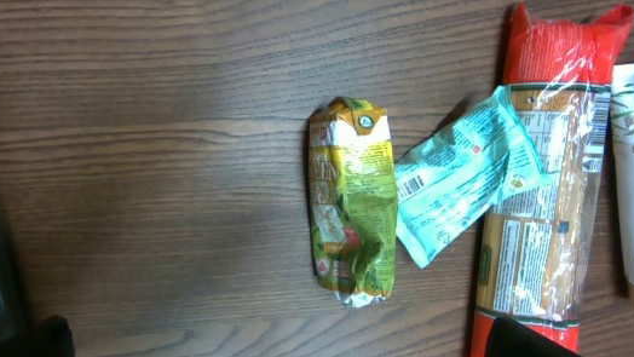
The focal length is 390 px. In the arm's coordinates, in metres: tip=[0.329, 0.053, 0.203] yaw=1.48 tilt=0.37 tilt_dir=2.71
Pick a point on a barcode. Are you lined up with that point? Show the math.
Barcode: at (594, 144)
Going straight down, the gripper lands at: (237, 212)
Error right in the picture ≈ 0.265 m
Error up in the picture ≈ 0.054 m
Picture right, in the arm's axes = (cos(yaw), sin(yaw)) = (cos(1.48), sin(1.48)) = (0.091, 0.996)
Picture up, in the arm's axes = (-sin(yaw), cos(yaw)) = (-0.996, 0.091)
Move = error right × picture right + error up × picture up = 0.265 × (0.091, 0.996) + 0.054 × (-0.996, 0.091) = (-0.030, 0.269) m
Target = tip + move = (0.329, 0.053) + (-0.030, 0.269) = (0.299, 0.322) m
Distance to move = √((-0.030)² + 0.269²) = 0.271 m
Lined up (within 0.02 m)? 0.271 ≥ 0.02, so no
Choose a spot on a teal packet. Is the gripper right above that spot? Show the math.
Teal packet: at (473, 166)
Going straight down, the gripper lands at: (237, 212)
Error right in the picture ≈ 0.174 m
Error up in the picture ≈ 0.037 m
Picture right, in the arm's axes = (cos(yaw), sin(yaw)) = (cos(1.48), sin(1.48)) = (0.091, 0.996)
Picture up, in the arm's axes = (-sin(yaw), cos(yaw)) = (-0.996, 0.091)
Move = error right × picture right + error up × picture up = 0.174 × (0.091, 0.996) + 0.037 × (-0.996, 0.091) = (-0.021, 0.177) m
Target = tip + move = (0.329, 0.053) + (-0.021, 0.177) = (0.308, 0.230) m
Distance to move = √((-0.021)² + 0.177²) = 0.178 m
Lined up (within 0.02 m)? 0.178 ≥ 0.02, so no
